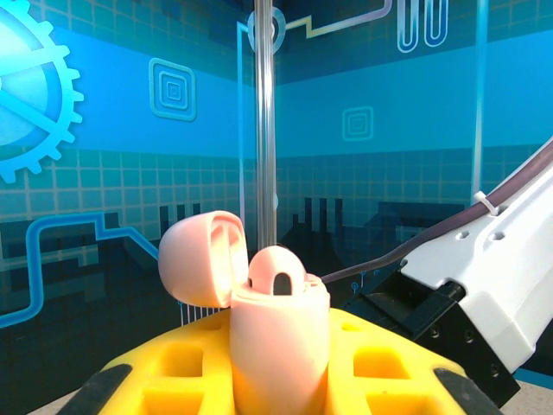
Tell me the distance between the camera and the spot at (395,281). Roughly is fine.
0.20 m
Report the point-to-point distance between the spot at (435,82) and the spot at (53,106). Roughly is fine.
0.69 m
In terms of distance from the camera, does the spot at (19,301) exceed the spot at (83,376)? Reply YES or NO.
NO
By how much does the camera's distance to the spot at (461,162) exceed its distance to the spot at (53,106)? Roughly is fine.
0.13 m
